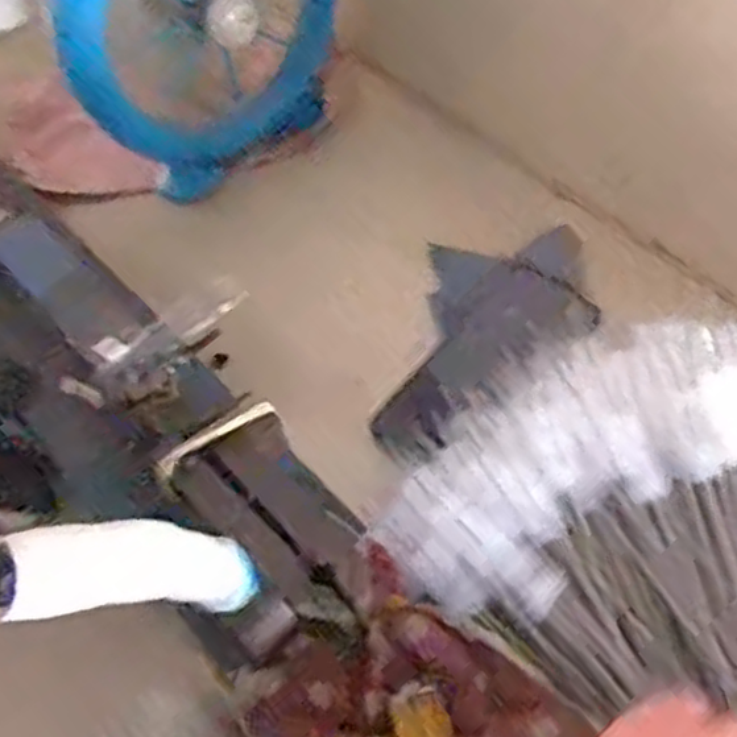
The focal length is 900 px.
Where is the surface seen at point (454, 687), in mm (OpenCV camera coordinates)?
(42, 147, 438)

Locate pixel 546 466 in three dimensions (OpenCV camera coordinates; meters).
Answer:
(0.087, 0.046, 0.435)

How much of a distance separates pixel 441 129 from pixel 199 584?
55.6cm

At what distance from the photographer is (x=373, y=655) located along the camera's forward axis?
0.44 m

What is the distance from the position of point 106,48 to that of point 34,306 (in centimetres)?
20.3

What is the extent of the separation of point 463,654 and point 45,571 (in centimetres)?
21.7

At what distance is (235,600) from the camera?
1.152 ft

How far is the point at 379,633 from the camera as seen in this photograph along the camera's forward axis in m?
0.44

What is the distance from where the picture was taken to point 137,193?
769 millimetres

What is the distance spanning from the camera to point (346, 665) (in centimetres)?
44.3

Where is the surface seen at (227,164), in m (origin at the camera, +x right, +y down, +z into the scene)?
(-0.120, -0.177, 0.771)

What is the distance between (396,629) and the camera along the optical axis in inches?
17.31

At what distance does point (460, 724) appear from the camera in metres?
0.44

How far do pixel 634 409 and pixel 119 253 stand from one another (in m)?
0.50

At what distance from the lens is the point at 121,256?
77.6cm

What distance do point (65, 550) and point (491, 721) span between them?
0.23 meters

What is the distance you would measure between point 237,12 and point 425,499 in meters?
0.40

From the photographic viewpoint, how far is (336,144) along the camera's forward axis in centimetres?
78.2
